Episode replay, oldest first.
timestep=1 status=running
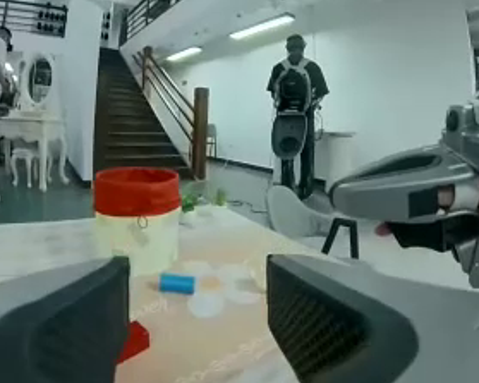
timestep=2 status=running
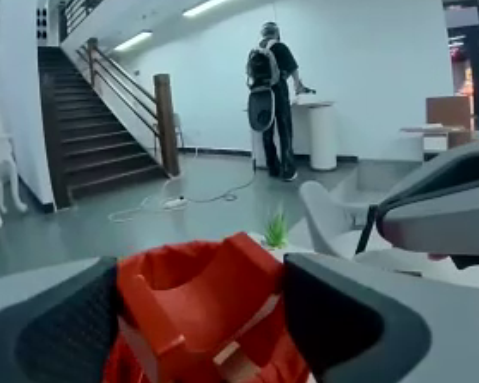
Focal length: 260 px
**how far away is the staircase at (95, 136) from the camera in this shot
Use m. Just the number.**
3.00

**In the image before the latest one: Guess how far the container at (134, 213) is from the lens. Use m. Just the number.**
0.45

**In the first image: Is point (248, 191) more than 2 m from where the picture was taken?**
Yes

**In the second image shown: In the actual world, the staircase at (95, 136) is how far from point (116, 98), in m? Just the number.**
0.99

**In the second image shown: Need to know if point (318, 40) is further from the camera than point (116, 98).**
No

